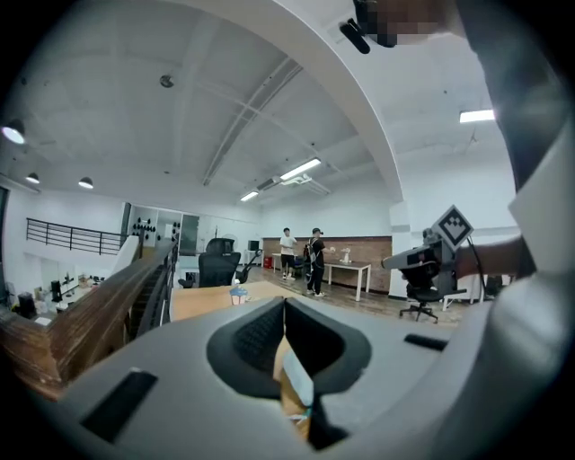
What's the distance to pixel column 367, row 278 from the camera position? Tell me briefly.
Somewhere near 3.00 m.

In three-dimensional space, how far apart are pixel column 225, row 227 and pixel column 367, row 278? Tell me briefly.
Close to 5.16 m.

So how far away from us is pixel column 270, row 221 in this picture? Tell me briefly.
Estimated at 5.71 m.

